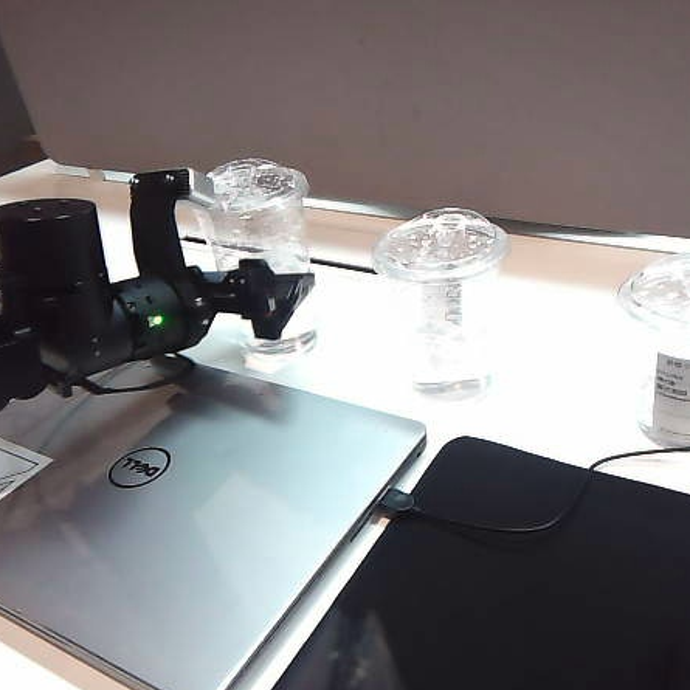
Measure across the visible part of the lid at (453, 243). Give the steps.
True size ≈ 9.2 cm
Endpoints: (376, 249), (508, 239)
Size in the image = √((508 − 376)² + (249 − 239)²) = 132 px
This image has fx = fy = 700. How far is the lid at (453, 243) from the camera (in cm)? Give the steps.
Depth = focal length × true size / size in the image = 700 × 9.2 / 132 = 48.8 cm
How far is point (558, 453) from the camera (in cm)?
48.1
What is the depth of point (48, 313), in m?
0.431
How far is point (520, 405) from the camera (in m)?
0.530
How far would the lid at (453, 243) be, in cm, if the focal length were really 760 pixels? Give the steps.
Depth = focal length × true size / size in the image = 760 × 9.2 / 132 = 53.0 cm
